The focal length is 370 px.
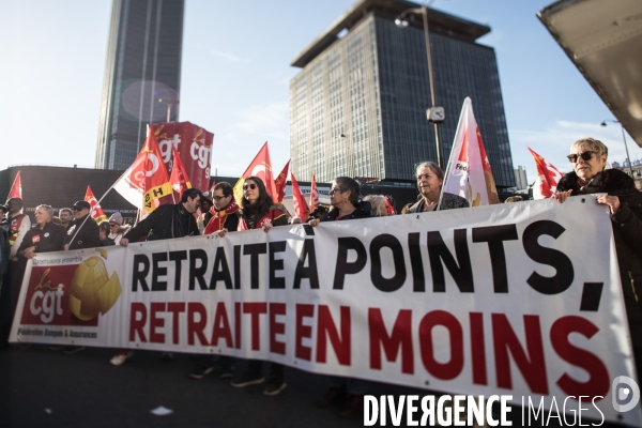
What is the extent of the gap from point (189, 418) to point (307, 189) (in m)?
30.8

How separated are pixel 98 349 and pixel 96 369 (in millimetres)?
1011

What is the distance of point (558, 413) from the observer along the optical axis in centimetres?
209

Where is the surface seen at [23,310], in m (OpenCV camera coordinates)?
(-3.81, 1.24, 4.77)

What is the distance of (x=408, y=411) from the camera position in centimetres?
271

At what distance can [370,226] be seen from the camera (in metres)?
2.98

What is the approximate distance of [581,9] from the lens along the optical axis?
3.01m

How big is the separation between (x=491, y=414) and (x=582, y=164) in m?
1.85

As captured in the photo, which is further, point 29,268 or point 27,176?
point 27,176

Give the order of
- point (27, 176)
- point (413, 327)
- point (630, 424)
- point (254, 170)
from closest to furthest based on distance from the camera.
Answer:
point (630, 424), point (413, 327), point (254, 170), point (27, 176)

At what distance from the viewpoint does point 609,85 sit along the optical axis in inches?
164

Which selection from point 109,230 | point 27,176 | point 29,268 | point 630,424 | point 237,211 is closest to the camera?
point 630,424

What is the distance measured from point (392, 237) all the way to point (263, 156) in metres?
4.17

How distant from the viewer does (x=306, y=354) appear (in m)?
2.90

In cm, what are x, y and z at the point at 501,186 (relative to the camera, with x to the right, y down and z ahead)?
(3781, -572, 7819)

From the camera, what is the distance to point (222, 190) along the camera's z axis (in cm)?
427

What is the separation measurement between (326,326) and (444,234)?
1.13m

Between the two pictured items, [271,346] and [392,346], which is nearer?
[392,346]

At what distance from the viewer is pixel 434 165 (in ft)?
11.1

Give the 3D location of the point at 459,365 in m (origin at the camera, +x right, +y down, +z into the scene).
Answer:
(0.88, 0.96, 2.37)

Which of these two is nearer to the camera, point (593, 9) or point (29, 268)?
point (593, 9)

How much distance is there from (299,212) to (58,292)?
6186 mm

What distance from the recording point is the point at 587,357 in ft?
6.82
